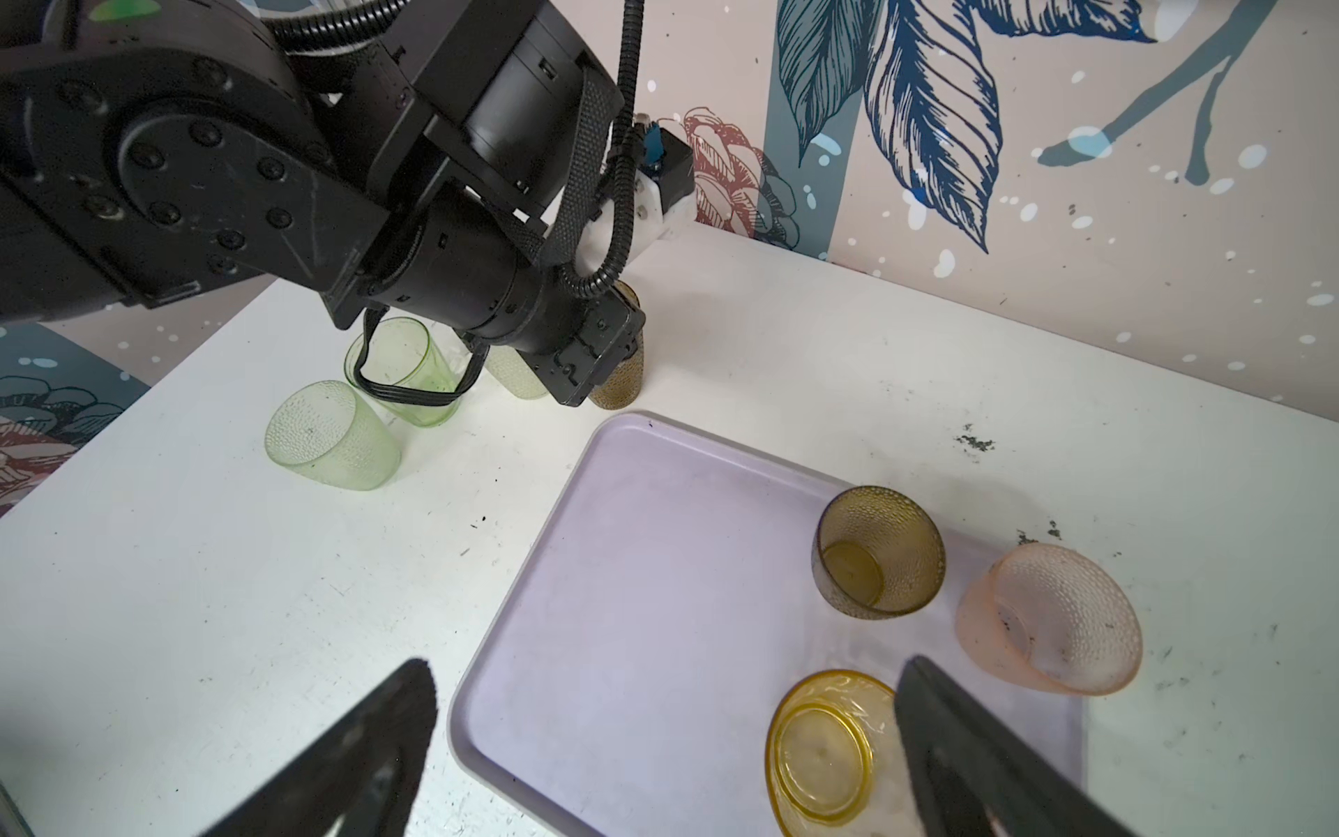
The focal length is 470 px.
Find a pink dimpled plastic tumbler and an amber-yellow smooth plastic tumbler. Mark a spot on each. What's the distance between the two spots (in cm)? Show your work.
Pink dimpled plastic tumbler: pixel (1050, 623), depth ≈ 30.6 cm
Amber-yellow smooth plastic tumbler: pixel (825, 754), depth ≈ 30.1 cm
Offset in the image plane ≈ 16.7 cm
Depth offset = 30.6 - 30.1 = 0.5 cm
Straight-line distance = sqrt(offset in the image plane^2 + depth offset^2) = sqrt(16.7^2 + 0.5^2) = 16.7 cm
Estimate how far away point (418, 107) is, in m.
0.151
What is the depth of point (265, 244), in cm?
13.8
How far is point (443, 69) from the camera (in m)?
0.152
